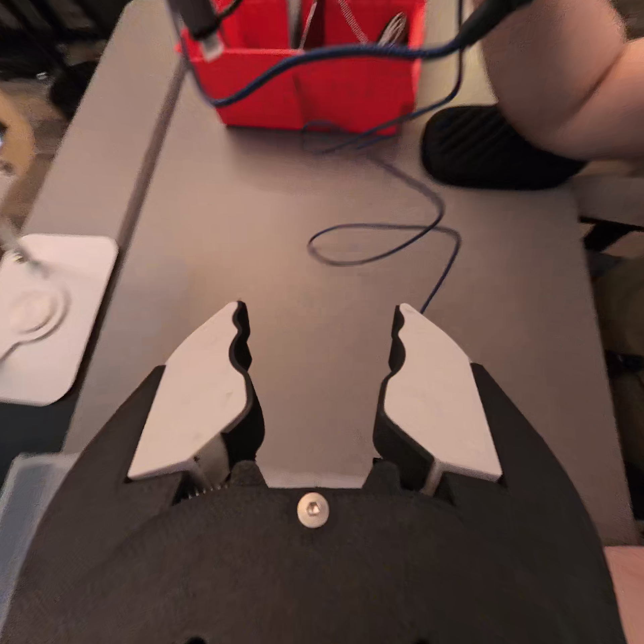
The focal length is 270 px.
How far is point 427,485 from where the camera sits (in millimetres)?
64

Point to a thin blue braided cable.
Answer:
(383, 244)

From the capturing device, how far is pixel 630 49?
25.8 centimetres

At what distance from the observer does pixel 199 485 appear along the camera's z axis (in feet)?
0.209

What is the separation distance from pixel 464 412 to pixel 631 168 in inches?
71.20

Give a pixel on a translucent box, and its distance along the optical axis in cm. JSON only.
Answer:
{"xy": [24, 488], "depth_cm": 20.5}

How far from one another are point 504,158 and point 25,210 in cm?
204.0

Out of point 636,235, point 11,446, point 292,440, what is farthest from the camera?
point 636,235

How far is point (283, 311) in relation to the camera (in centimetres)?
32.9

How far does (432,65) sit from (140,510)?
24.13 inches

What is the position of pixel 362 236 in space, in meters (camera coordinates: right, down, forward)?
(0.053, -0.111, 0.349)

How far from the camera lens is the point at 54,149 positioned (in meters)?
1.461

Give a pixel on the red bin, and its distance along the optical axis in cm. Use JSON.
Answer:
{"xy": [313, 80], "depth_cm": 33.0}

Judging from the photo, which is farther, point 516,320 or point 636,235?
point 636,235

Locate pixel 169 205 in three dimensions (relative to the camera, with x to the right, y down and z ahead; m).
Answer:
(-0.219, -0.169, 0.390)

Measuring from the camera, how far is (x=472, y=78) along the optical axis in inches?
16.14

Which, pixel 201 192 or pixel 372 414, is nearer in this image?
pixel 372 414

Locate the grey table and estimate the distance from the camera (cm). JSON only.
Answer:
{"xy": [244, 209], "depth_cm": 37.7}

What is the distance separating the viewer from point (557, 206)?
337 mm

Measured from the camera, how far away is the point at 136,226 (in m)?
0.384

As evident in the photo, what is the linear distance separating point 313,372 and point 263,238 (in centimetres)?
19.0
